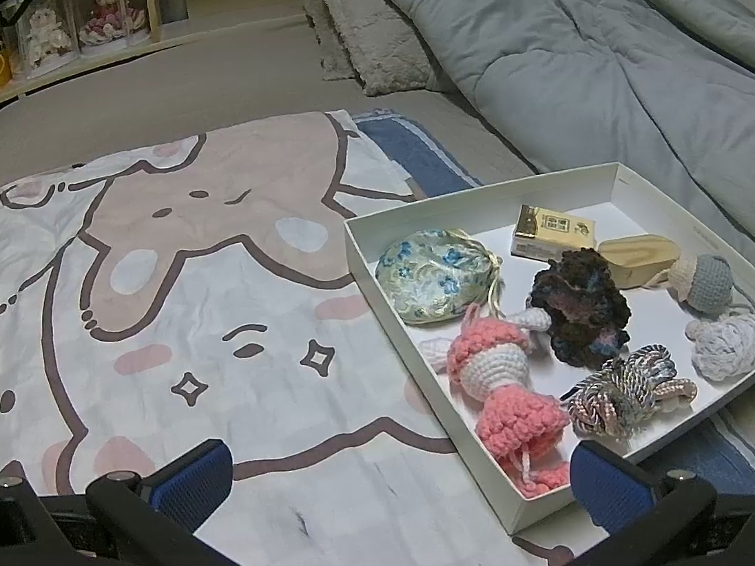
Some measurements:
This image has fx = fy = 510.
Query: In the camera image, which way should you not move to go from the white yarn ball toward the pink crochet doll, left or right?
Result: Right.
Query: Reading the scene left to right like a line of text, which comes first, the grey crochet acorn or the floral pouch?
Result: The floral pouch.
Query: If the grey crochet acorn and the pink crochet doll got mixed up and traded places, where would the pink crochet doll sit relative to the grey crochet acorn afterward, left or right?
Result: Right.
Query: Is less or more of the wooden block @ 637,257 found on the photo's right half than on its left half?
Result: More.
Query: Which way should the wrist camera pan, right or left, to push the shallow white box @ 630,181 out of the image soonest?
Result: Left.
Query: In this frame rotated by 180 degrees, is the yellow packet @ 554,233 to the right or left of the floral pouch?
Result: Left.
